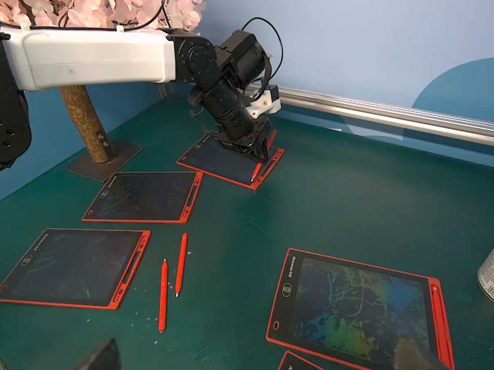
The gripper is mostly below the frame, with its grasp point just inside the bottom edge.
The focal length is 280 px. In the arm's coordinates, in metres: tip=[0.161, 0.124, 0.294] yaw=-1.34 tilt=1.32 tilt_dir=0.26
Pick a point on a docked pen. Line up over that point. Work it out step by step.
Docked pen: at (440, 323)
Spot straight below the gripper: below the image
Gap right in the image ≈ 0.227 m
Gap up in the image ≈ 0.143 m
Image right, in the arm's axes = (cos(yaw), sin(yaw)) = (cos(-1.34), sin(-1.34)) = (0.229, -0.973)
Image up, in the arm's axes = (-sin(yaw), cos(yaw)) = (0.973, 0.229)
Move = gap right · image right + gap up · image up = 0.227 · (0.229, -0.973) + 0.143 · (0.973, 0.229) = (0.191, -0.188) m
Target = tip + move = (0.161, 0.124) + (0.191, -0.188) = (0.352, -0.064) m
Distance to move = √(0.191² + (-0.188)²) = 0.268 m
Lined up before the move (within 0.02 m)? 0.268 ≥ 0.02, so no
